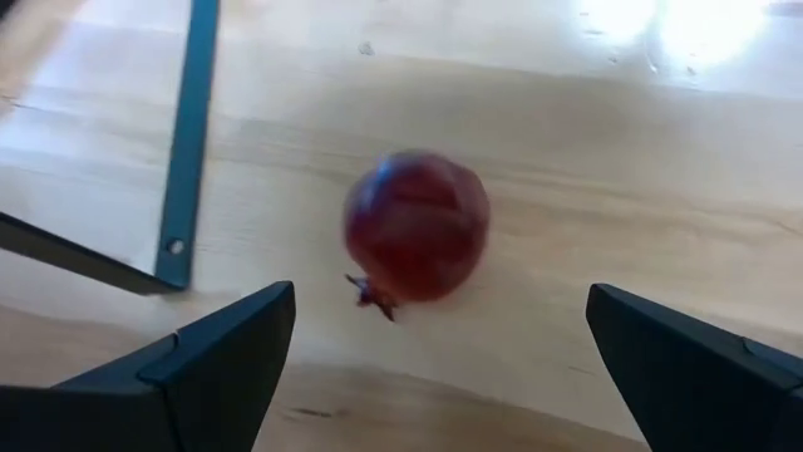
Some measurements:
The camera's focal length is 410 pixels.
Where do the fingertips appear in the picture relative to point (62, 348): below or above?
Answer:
above
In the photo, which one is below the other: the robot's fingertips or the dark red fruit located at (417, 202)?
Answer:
the robot's fingertips
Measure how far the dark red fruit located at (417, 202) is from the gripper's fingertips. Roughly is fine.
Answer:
approx. 1 in
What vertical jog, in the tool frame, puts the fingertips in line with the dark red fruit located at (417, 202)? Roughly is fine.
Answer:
1 in up
